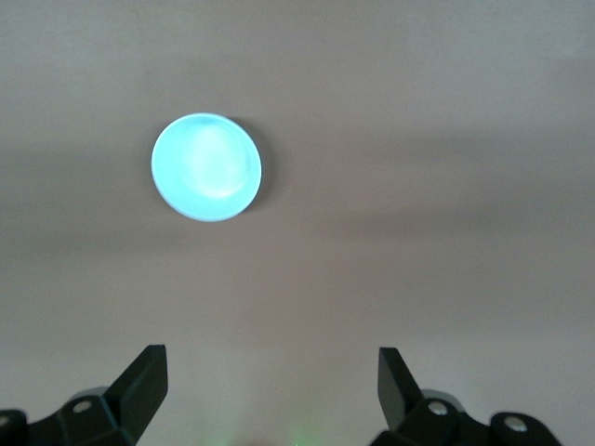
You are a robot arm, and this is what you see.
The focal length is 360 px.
Homework: in the wrist camera image, how far above or below the gripper axis is the blue bowl near (206, 167)?
Answer:
Up 9.6 cm.
Teleop check — nudging the hand 50 cm forward, would it still be short of the blue bowl near (206, 167)? (Y/N)
Answer:
N.
how much do we shift the wrist sideways to center the fingers on the blue bowl near (206, 167)
Answer:
Left 9.9 cm.
